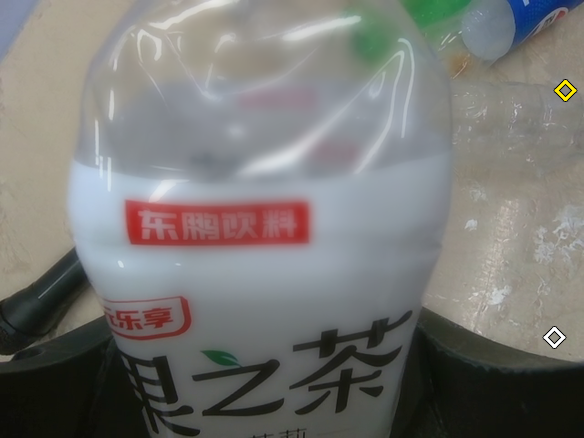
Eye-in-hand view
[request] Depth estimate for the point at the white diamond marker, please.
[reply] The camera is 25.8 cm from the point at the white diamond marker.
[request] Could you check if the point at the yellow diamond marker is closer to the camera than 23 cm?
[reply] No.
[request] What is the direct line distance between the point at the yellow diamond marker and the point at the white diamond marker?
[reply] My estimate is 20.3 cm.
